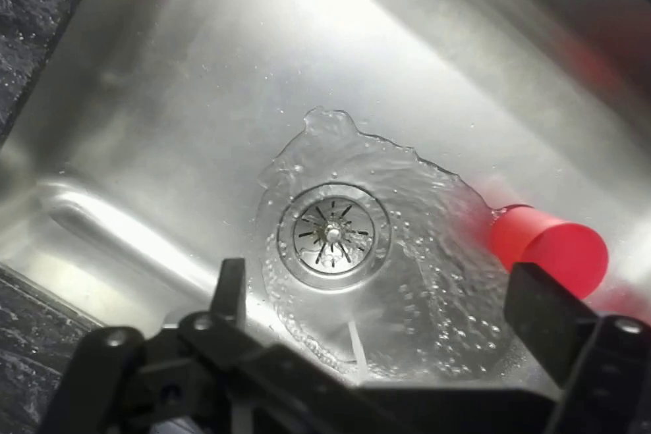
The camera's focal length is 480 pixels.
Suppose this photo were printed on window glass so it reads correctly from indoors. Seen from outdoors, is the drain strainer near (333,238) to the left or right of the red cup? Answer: right
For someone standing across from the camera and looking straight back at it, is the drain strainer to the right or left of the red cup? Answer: right
